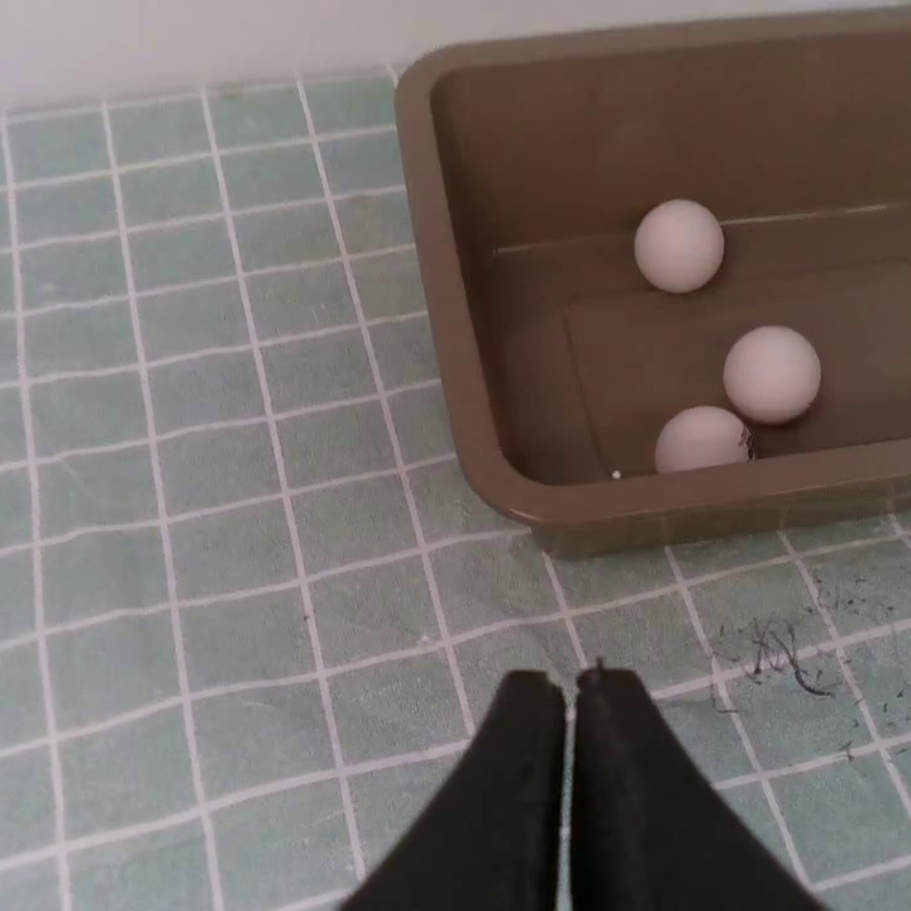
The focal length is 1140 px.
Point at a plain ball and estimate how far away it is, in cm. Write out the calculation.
Pixel: (680, 232)
Edge pixels: (678, 200), (678, 292)
Size in pixels = 292 - 200 = 92 px
Actual size ~ 4.1 cm
Depth = focal length * actual size / size in pixels = 1140 * 4.1 / 92 = 50.8 cm
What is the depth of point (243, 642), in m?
0.42
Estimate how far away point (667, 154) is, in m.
0.52
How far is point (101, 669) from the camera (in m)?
0.42
